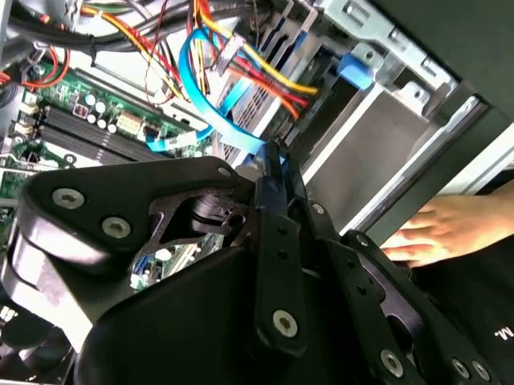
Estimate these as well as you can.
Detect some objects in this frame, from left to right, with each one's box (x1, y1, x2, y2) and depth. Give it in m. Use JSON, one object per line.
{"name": "black cable bundle", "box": [8, 0, 270, 54], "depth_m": 0.212}
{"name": "green circuit board", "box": [35, 71, 211, 157], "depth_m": 0.276}
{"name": "red wire", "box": [38, 47, 59, 83], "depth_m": 0.245}
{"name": "black memory module slot", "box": [41, 126, 133, 165], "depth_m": 0.288}
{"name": "black memory module slot", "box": [43, 107, 169, 161], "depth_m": 0.284}
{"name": "yellow wire", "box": [199, 6, 318, 95], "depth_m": 0.137}
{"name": "red wire", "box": [235, 56, 308, 107], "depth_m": 0.149}

